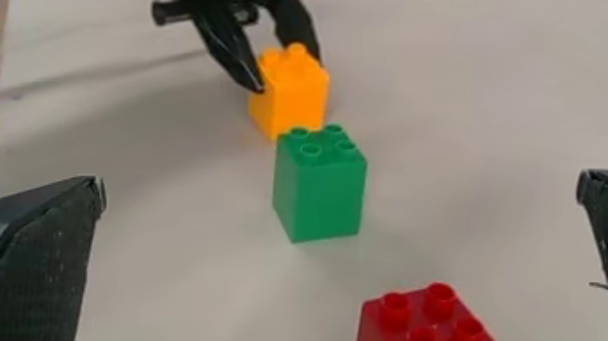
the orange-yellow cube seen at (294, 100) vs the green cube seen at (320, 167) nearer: The green cube
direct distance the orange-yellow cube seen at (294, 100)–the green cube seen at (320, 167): 3.4 inches
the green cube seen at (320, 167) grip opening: 1.6 inches
